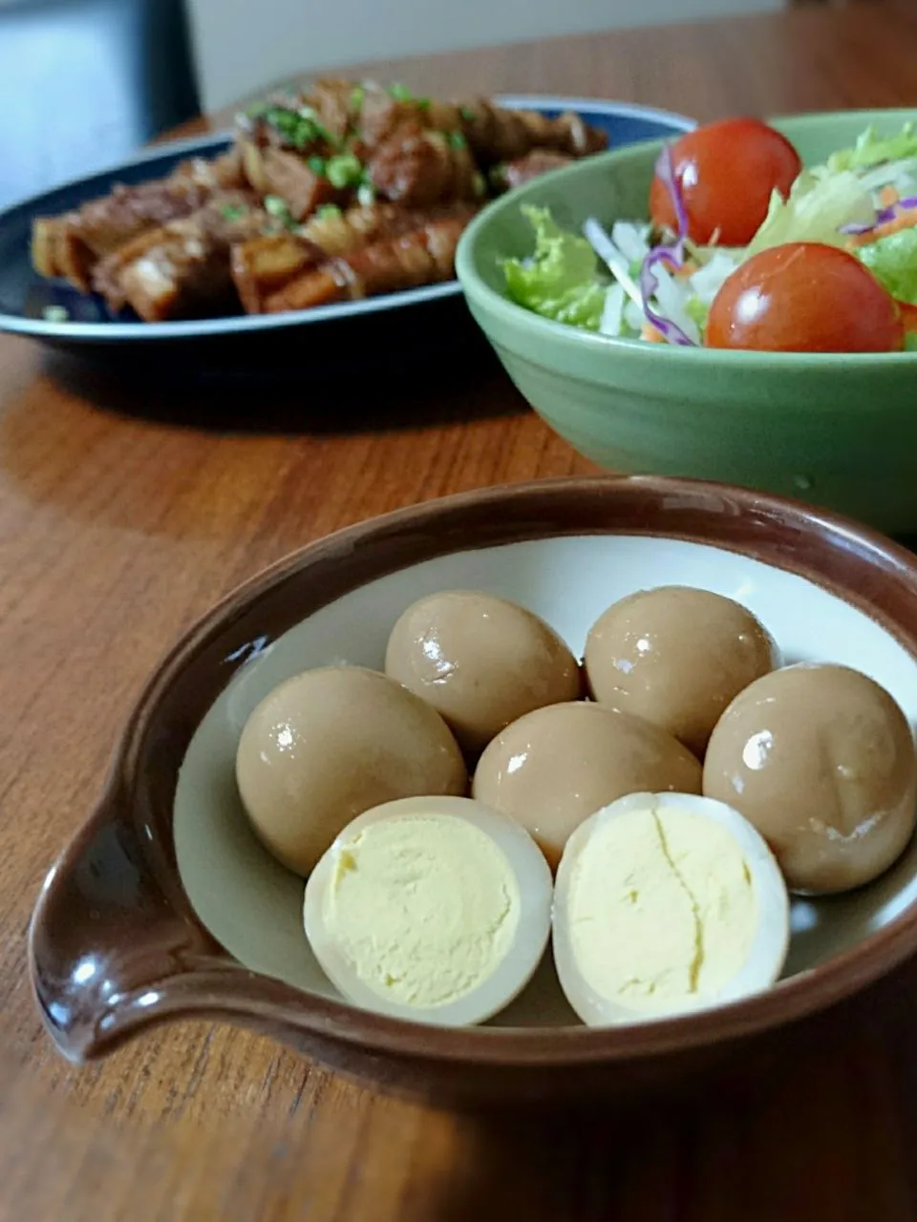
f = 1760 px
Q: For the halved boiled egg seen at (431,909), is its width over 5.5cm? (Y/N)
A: N
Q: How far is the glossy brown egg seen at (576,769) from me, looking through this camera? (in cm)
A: 21.3cm
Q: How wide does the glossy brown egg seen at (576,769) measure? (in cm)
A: 2.6cm
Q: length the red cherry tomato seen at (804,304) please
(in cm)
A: 2.7cm
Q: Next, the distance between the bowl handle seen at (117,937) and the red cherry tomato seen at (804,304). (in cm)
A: 13.8cm
